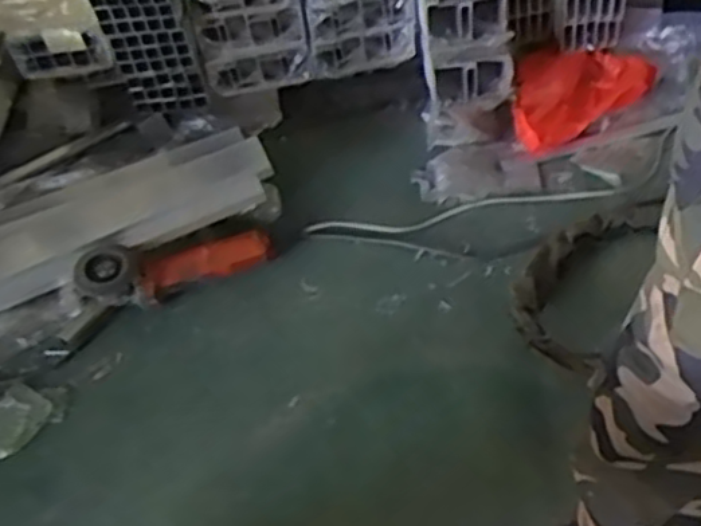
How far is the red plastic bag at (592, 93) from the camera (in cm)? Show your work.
Edge pixels: (516, 137), (645, 57)
Real span ≈ 26.7 cm
Apparent span = √((645 - 516)² + (137 - 57)²) = 152 px
Focal length ≈ 850 px
Distance from the camera = focal length · real span / apparent span = 850 · 26.7 / 152 = 149.3 cm
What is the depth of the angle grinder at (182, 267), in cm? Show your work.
Edge pixels: (91, 297), (273, 252)
Real span ≈ 28.7 cm
Apparent span = √((273 - 91)² + (297 - 252)²) = 187 px
Distance from the camera = focal length · real span / apparent span = 850 · 28.7 / 187 = 130.5 cm
